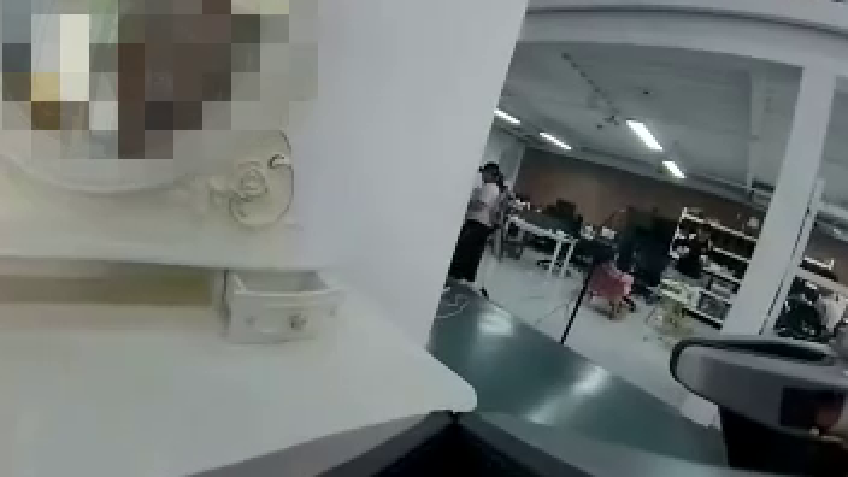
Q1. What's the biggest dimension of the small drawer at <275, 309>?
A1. 16.3 cm

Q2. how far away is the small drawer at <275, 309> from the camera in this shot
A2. 46.3 cm

